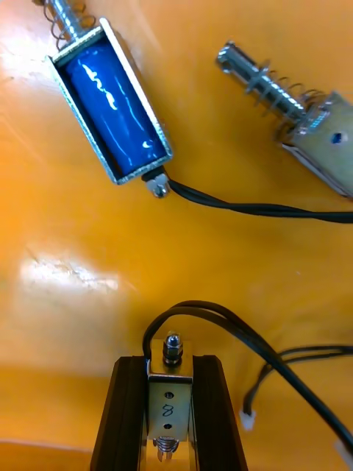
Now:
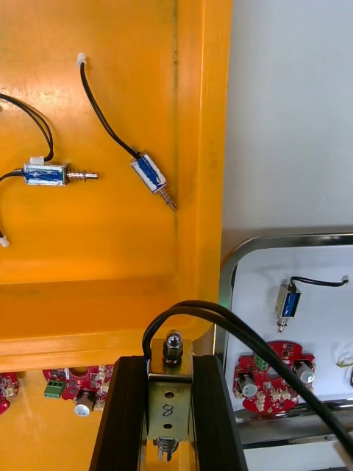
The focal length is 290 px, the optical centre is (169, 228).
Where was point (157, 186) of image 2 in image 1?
out of view
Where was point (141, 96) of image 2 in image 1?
out of view
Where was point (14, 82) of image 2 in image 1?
out of view
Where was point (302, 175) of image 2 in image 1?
out of view
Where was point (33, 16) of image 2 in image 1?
out of view
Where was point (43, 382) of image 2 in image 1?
out of view
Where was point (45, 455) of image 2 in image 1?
out of view
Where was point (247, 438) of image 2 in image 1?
out of view
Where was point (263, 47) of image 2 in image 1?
out of view
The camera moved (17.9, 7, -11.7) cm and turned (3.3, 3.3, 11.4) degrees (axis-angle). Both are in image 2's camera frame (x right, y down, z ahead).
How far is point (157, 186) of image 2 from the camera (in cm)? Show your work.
In image 1: out of view, so can't triangulate
Depth ≈ 22.1 cm
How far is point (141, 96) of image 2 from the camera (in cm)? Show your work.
In image 1: out of view, so can't triangulate
Depth ≈ 21.1 cm
